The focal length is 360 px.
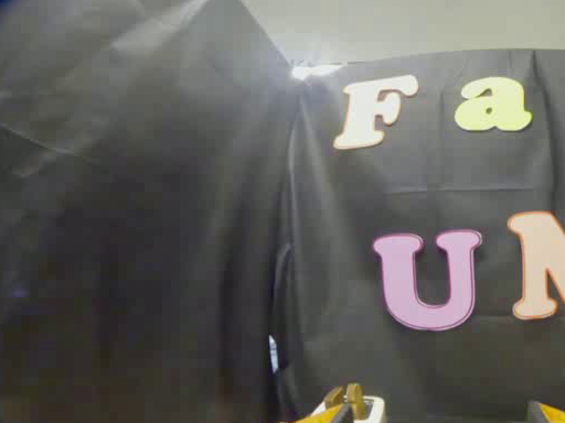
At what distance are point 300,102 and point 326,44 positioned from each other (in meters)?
0.972

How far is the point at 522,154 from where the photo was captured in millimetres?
850

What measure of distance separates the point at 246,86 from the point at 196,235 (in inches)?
21.38

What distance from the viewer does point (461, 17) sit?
1649 millimetres

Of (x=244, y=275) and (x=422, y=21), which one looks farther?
(x=422, y=21)

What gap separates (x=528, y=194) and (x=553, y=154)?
17.4 centimetres

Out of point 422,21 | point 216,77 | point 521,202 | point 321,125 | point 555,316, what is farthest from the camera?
point 422,21

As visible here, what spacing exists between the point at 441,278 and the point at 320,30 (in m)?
1.771

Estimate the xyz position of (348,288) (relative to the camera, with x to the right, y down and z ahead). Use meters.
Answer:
(0.177, 0.242, 0.973)

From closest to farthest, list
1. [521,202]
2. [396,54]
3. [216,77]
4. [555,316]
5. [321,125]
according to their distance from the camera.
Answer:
[555,316], [521,202], [216,77], [321,125], [396,54]

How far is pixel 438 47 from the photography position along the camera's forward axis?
73.57 inches

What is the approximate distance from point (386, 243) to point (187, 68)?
78.0cm

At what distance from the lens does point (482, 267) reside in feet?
2.606

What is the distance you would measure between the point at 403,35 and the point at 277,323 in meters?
1.874

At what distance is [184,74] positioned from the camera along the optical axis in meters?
0.842

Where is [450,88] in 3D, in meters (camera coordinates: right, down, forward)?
(0.507, -0.494, 1.065)

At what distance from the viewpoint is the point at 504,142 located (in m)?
0.893

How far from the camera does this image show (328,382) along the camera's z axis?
0.912m

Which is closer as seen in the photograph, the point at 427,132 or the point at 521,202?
the point at 521,202

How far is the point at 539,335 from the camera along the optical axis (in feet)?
2.138

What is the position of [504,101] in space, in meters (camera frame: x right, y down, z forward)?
(0.646, -0.433, 0.947)

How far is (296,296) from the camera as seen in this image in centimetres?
102.1

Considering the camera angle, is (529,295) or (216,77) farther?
(216,77)
